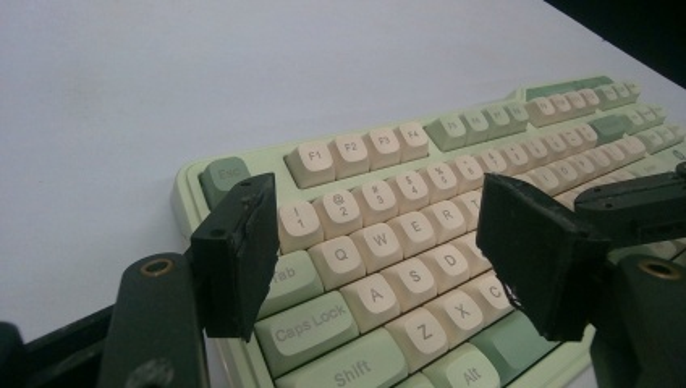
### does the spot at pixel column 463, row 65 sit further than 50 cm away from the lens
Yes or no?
no

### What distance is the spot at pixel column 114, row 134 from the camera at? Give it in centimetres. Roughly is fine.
about 19 cm

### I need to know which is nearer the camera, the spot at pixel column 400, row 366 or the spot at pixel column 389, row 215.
the spot at pixel column 400, row 366

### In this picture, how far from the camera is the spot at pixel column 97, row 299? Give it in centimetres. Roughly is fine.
about 13 cm

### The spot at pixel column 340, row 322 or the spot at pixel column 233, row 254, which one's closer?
the spot at pixel column 233, row 254

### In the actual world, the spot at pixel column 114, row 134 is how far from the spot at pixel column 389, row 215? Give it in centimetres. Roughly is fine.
about 15 cm

